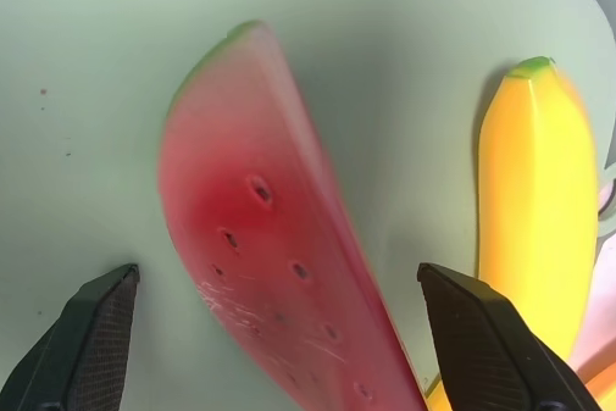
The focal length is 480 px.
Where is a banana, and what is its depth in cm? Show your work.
Pixel: (537, 151)
Edges: (478, 208), (597, 208)
Size in the image = 597 - 478 = 119 px
True size ≈ 3.8 cm
Distance from the camera = focal length * true size / size in the image = 480 * 3.8 / 119 = 15.3 cm
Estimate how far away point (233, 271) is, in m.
0.110
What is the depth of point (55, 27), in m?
0.099
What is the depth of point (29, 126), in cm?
10.5
